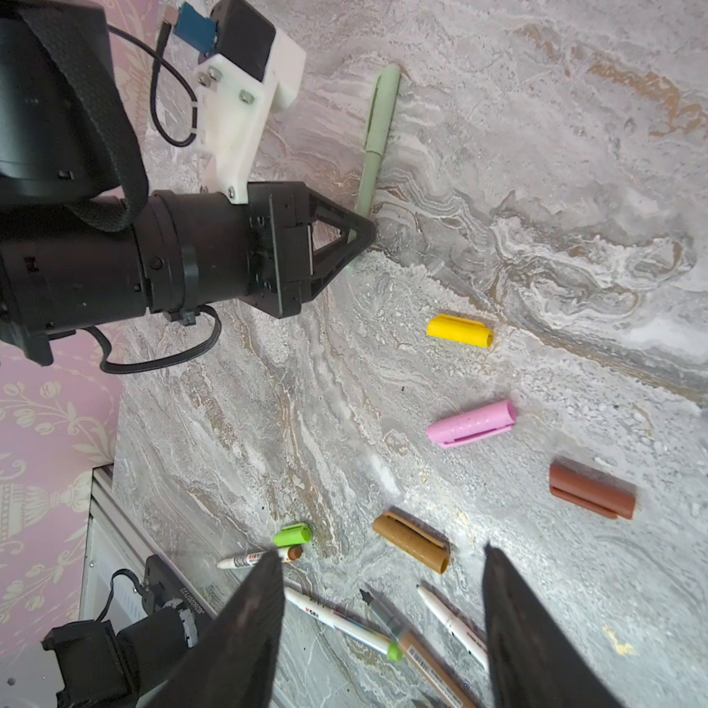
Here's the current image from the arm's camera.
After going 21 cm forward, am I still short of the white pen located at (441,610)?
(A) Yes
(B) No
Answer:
B
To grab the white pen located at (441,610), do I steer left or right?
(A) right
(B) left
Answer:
A
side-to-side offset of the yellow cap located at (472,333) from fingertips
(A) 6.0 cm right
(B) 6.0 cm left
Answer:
A
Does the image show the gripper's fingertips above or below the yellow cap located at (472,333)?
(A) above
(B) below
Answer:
B
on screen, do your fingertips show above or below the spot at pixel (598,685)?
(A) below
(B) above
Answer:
B
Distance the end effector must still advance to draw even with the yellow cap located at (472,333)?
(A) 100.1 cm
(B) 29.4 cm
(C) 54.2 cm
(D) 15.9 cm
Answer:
D
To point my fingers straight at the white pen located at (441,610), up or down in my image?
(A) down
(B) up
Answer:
A
